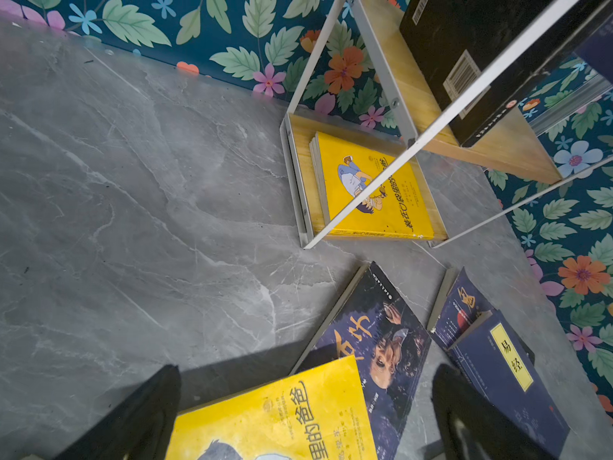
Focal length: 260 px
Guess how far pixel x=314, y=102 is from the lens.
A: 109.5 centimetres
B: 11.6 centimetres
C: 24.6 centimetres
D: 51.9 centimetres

D

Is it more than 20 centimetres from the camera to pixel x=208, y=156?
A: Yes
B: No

A

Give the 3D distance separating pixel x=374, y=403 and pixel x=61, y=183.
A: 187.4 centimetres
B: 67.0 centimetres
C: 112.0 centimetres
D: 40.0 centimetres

D

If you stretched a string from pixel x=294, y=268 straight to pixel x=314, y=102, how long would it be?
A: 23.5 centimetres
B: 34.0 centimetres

B

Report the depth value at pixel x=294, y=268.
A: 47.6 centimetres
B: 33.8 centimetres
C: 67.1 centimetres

B

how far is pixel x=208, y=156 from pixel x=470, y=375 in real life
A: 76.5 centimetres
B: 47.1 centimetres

B

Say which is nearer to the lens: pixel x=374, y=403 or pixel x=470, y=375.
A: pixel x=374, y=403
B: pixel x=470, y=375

A

